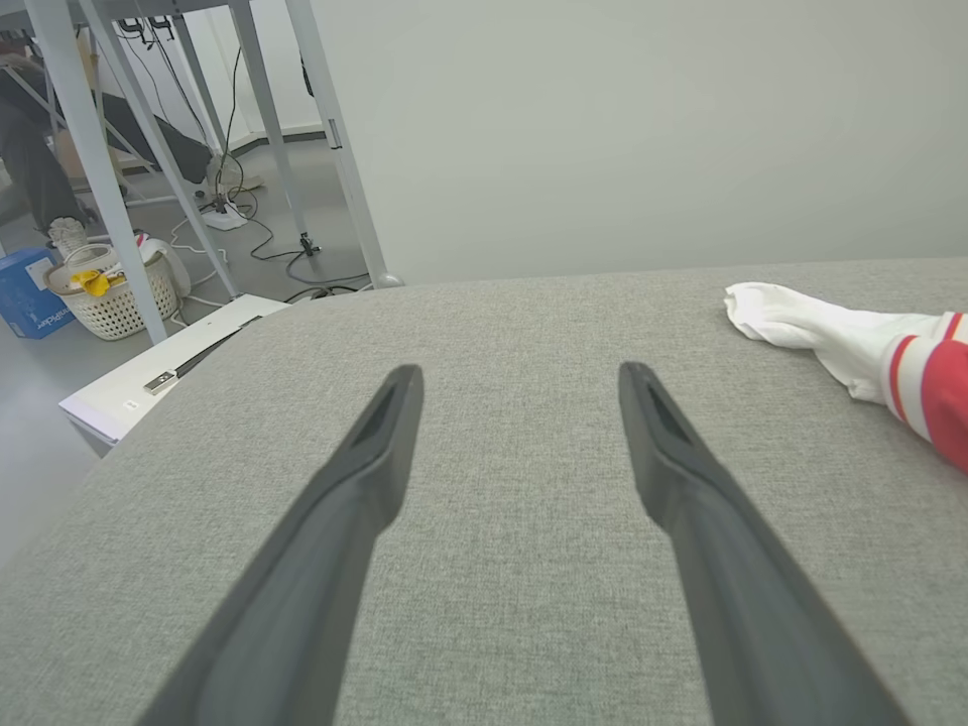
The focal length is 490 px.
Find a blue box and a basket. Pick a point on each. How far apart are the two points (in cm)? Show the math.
Blue box: at (23, 291), depth ≈ 117.3 cm
Basket: at (109, 296), depth ≈ 109.1 cm
Offset in the image plane ≈ 29.6 cm
Depth offset = 117.3 − 109.1 = 8.2 cm
Straight-line distance = √(offset in the image plane² + depth offset²) = √(29.6² + 8.2²) = 30.7 cm
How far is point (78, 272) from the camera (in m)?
1.14
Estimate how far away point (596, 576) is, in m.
0.17
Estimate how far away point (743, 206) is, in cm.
51.1
